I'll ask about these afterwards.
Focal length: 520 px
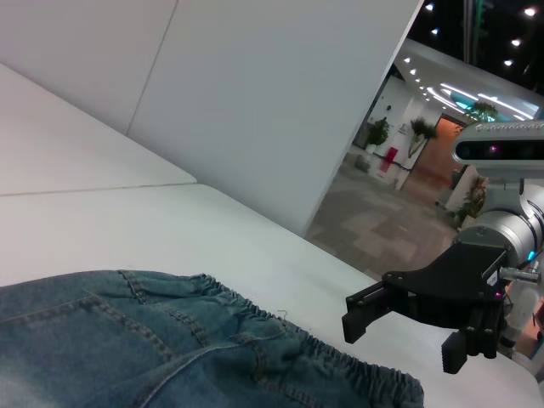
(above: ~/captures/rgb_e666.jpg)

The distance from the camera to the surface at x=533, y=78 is 202.7 inches.
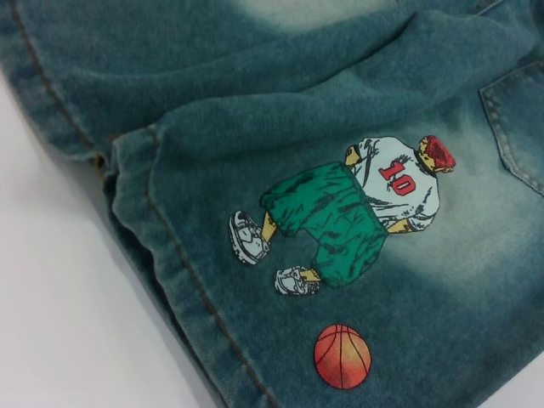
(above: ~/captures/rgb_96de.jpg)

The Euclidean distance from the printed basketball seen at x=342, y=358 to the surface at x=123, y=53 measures 6.7 inches.
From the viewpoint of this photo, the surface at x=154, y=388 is 7.4 inches away.
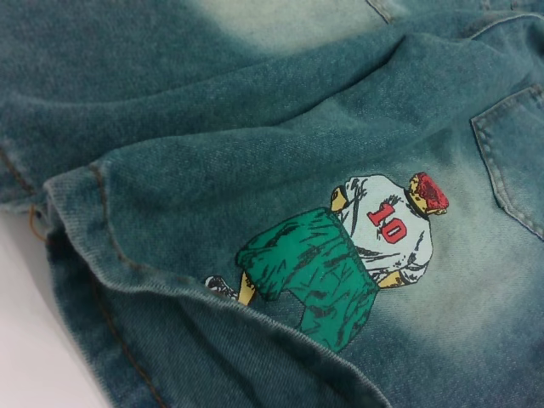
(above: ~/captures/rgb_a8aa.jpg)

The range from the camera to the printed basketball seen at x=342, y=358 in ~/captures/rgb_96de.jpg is 8.8 inches.
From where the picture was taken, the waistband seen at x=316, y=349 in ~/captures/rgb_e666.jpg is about 17.7 inches away.
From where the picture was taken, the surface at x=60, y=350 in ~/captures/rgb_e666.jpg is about 12.9 inches away.
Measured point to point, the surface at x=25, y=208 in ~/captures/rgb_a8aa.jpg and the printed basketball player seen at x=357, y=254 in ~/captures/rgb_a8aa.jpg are 5.4 inches apart.
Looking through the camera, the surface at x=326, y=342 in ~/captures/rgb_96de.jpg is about 8.8 inches away.
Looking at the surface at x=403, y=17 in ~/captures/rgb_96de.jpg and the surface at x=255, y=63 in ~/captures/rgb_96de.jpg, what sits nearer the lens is the surface at x=255, y=63 in ~/captures/rgb_96de.jpg.
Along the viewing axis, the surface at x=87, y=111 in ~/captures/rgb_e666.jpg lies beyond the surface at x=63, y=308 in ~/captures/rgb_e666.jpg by 25.3 inches.
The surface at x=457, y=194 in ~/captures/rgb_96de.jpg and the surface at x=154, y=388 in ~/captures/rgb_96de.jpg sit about 8.0 inches from each other.
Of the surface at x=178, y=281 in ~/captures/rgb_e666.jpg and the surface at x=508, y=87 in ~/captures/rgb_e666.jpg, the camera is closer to the surface at x=178, y=281 in ~/captures/rgb_e666.jpg.
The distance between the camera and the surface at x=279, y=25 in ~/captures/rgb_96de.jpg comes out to 11.7 inches.
